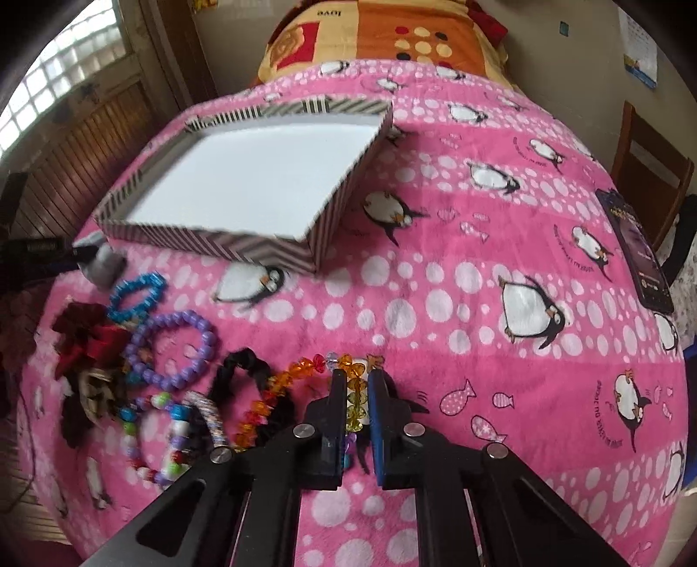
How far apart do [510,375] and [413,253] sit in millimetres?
99

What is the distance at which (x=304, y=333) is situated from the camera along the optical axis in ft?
0.503

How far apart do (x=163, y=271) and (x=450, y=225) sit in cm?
23.9

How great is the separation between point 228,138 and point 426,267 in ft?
1.098

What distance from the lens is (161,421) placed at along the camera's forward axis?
13.2 centimetres

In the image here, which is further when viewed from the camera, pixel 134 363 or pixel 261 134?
pixel 261 134

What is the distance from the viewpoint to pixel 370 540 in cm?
9.6

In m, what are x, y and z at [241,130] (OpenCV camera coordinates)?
(-0.156, -0.257, 0.301)

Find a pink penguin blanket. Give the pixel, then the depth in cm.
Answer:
[436, 271], 16.5 cm

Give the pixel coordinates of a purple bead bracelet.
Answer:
[174, 345]

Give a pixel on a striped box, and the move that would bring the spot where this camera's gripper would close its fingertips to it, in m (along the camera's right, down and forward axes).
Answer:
(209,244), offset (-0.102, -0.083, 0.042)

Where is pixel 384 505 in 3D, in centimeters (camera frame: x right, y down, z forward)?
(1.7, 9.5, 10.4)

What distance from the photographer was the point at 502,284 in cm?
15.6

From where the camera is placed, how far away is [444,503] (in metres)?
0.048

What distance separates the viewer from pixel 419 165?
0.726 ft

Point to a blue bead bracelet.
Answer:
(137,295)

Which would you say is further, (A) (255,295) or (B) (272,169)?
(B) (272,169)

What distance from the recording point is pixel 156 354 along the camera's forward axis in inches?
6.13

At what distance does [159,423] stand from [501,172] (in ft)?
1.167

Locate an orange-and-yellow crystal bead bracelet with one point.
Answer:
[305,371]

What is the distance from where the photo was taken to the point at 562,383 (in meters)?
0.120
